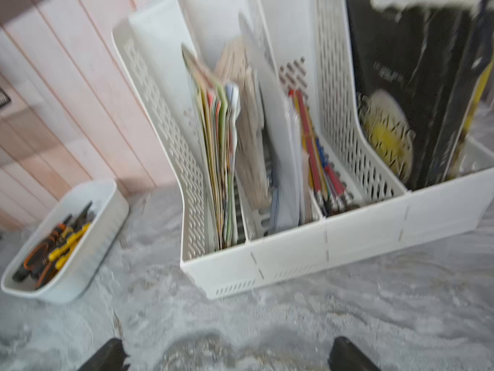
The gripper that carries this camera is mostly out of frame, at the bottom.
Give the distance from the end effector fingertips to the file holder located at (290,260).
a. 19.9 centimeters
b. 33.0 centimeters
a
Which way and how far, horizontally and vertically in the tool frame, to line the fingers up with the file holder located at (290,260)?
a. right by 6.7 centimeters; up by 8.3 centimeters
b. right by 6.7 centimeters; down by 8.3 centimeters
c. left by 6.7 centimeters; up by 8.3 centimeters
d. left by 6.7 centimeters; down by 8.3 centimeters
b
